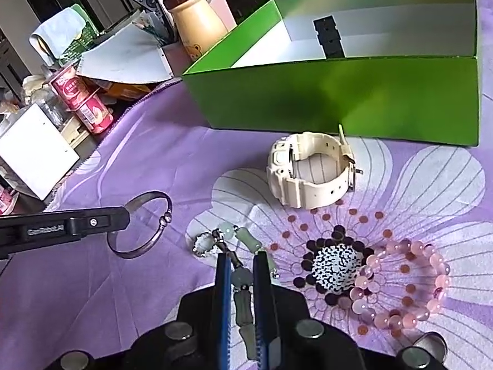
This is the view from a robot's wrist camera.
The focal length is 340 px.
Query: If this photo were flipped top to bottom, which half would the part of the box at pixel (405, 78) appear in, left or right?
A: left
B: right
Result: B
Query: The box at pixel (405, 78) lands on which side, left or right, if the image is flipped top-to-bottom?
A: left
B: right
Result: B
